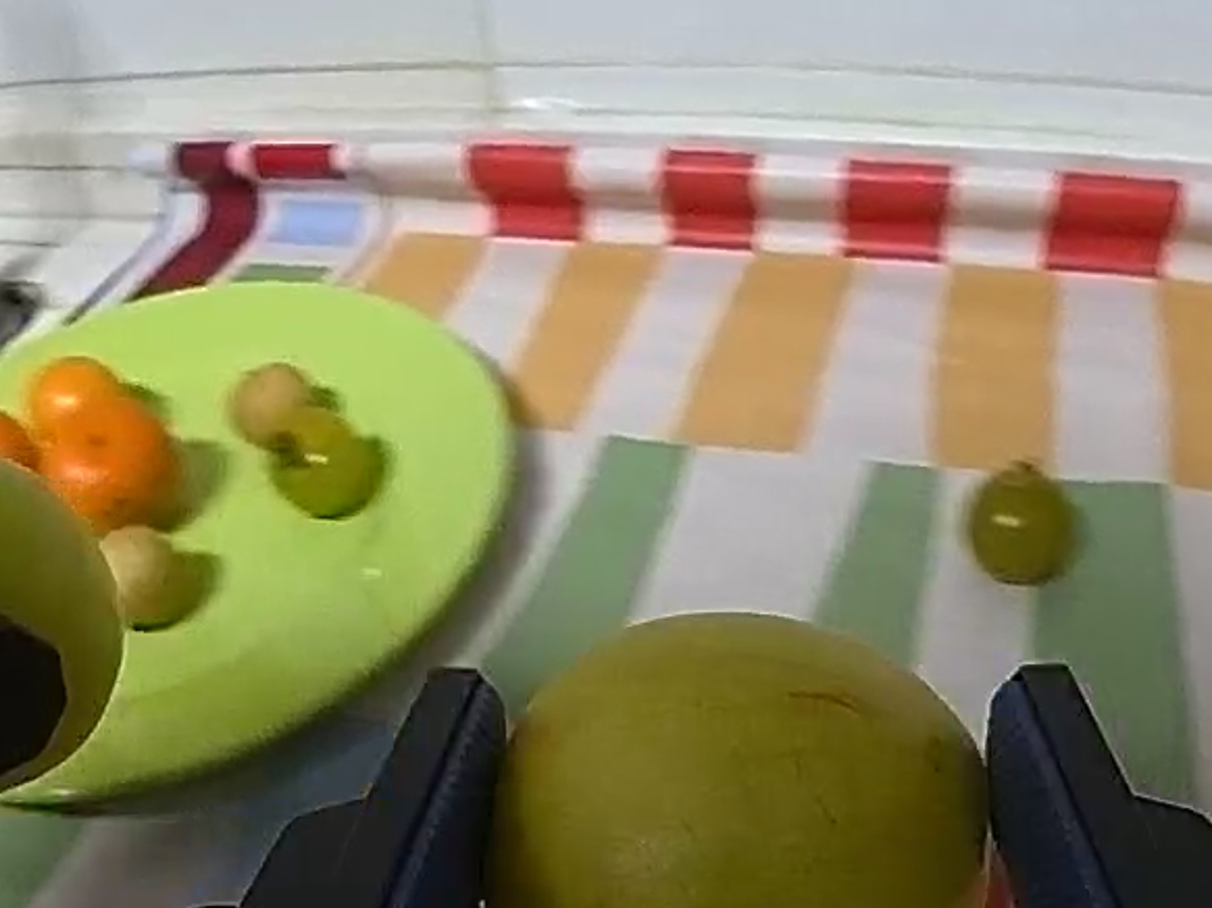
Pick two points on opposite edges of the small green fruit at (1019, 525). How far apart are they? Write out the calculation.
Real size ≈ 3.2 cm
Endpoints: (993, 473), (1049, 584)
Size in the image = √((1049 - 993)² + (584 - 473)²) = 124 px
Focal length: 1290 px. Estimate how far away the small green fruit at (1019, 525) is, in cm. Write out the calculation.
Distance = focal length · real size / size in the image = 1290 · 3.2 / 124 = 33.3 cm
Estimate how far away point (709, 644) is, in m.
0.11
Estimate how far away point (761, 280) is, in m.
0.44
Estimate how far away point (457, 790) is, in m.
0.10
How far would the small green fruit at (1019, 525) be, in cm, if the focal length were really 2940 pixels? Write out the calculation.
Distance = focal length · real size / size in the image = 2940 · 3.2 / 124 = 75.9 cm
